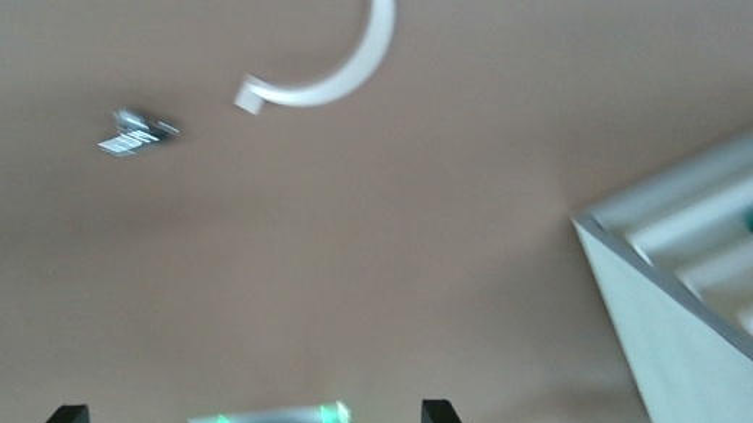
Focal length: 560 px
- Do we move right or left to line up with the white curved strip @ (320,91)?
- right
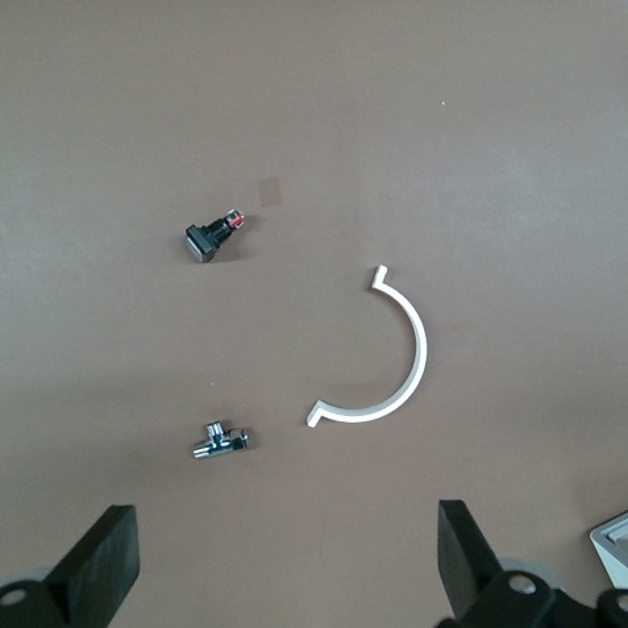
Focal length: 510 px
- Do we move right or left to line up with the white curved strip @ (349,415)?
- right
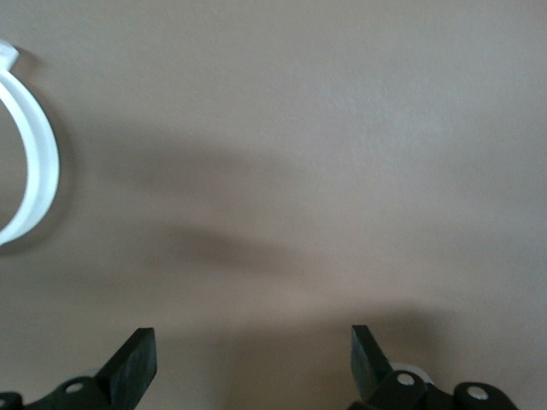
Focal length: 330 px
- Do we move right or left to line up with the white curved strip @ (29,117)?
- left
